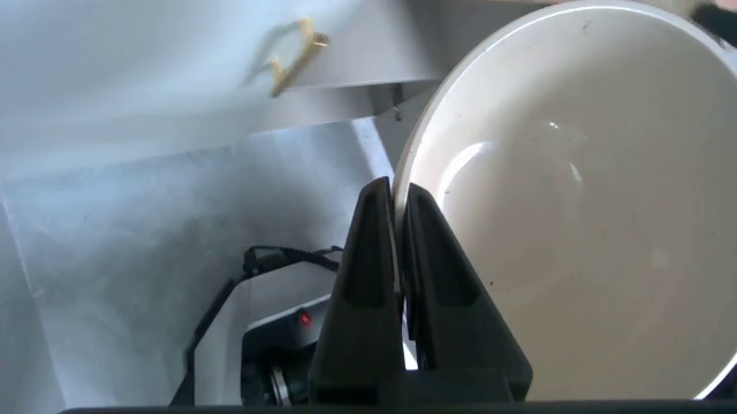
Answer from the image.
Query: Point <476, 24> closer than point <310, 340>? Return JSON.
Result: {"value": true}
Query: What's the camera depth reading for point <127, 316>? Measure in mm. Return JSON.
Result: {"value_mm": 817}
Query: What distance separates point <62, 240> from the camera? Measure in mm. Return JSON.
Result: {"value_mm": 752}
